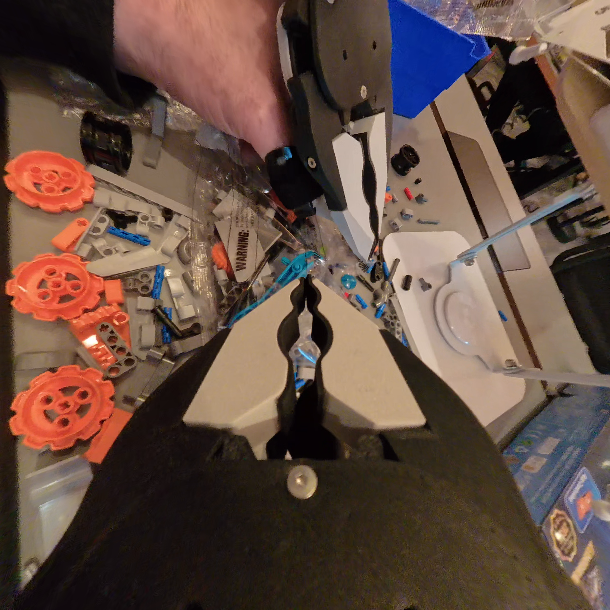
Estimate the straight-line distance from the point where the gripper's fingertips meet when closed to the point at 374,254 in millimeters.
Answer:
148

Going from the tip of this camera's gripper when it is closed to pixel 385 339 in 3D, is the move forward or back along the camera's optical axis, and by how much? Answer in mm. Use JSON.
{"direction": "back", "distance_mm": 62}

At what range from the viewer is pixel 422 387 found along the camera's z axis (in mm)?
73

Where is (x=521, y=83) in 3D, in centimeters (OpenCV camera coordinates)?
(115.8, -118.6, 136.7)

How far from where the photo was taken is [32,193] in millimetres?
147

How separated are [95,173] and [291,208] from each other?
0.13 meters

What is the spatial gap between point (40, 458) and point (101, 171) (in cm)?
17.2

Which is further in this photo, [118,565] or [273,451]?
[273,451]

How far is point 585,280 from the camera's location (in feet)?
3.21

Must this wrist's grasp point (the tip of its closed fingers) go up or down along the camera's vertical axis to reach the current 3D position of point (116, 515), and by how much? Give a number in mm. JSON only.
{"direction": "down", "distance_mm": 54}

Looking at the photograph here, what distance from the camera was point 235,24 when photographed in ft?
0.42

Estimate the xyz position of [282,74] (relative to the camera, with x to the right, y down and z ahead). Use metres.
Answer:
(-0.012, -0.123, 0.137)

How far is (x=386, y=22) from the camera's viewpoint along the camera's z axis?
5.59 inches

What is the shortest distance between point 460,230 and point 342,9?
0.32 m

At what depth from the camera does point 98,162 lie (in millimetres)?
169

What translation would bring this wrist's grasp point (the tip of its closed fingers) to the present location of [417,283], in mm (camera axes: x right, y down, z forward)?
(125, -10, 134)

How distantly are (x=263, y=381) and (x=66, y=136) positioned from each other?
0.741 ft

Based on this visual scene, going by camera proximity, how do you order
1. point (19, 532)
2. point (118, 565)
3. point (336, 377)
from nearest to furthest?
point (118, 565) → point (336, 377) → point (19, 532)

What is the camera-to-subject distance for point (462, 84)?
20.30 inches

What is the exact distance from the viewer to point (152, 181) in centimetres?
19.2

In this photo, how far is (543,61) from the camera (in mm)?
1216

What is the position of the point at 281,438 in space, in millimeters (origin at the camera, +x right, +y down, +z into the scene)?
(-16, 92, 177)

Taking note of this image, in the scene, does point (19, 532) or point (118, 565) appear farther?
point (19, 532)

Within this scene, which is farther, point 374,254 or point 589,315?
point 589,315

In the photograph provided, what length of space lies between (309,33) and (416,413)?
161mm

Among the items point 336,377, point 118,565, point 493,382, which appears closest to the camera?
point 118,565

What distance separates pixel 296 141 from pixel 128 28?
98 mm
